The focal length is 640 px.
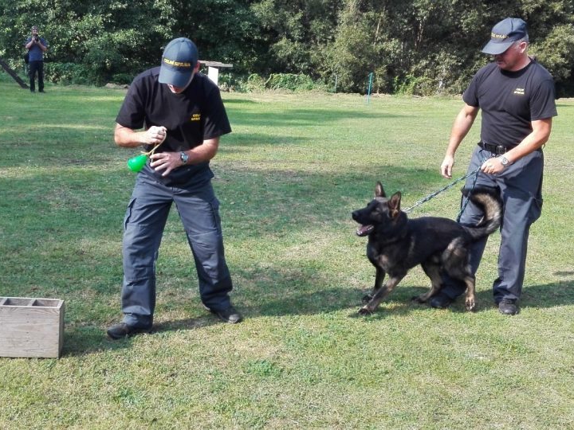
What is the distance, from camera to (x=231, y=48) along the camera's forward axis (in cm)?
3810

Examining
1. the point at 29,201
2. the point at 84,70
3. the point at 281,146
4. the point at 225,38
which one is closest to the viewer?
the point at 29,201

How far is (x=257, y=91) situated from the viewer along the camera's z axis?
3158 centimetres

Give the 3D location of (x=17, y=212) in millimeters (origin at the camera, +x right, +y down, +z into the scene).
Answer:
(-3159, -33, 7594)

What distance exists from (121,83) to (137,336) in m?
29.4

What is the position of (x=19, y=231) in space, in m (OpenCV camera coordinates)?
(-2.83, 0.17, 6.84)

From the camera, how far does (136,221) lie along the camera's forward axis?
444 centimetres

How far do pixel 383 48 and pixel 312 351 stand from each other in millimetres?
34460

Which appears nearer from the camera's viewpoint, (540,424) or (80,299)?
(540,424)

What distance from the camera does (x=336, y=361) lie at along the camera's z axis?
428cm

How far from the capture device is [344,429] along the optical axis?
3502mm

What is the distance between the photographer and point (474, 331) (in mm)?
4927

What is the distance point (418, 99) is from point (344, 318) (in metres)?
29.5

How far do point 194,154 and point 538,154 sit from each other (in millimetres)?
2823

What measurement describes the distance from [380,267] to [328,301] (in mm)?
576

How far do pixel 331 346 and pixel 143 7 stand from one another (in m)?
33.1

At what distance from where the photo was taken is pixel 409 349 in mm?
4528

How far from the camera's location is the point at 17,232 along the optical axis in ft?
22.3

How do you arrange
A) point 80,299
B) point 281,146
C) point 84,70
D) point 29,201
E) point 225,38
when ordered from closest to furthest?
point 80,299, point 29,201, point 281,146, point 84,70, point 225,38

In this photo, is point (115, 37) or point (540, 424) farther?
point (115, 37)

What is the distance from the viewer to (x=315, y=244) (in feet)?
23.1

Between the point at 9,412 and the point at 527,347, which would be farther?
the point at 527,347

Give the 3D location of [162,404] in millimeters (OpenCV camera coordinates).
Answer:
(-710, 1084, 3650)
